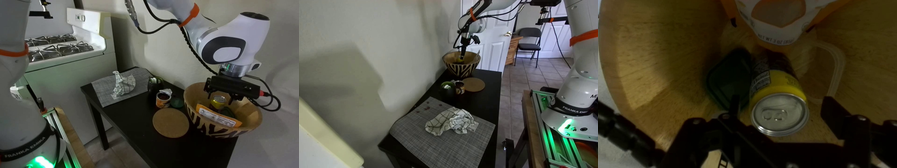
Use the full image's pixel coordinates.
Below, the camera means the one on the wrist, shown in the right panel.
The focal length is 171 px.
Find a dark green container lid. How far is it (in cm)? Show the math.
Location: (729, 76)
Opposite edges: (726, 110), (731, 51)
Apparent size = sqrt((731 - 726)**2 + (110 - 51)**2) = 59 px
True size ~ 9.4 cm
Distance from the camera = focal length * true size / apparent size = 171 * 9.4 / 59 = 27.2 cm
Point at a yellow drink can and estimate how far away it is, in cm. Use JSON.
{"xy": [780, 114], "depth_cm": 16.3}
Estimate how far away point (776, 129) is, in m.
0.174
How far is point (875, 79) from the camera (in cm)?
19.8
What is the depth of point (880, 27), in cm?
17.5
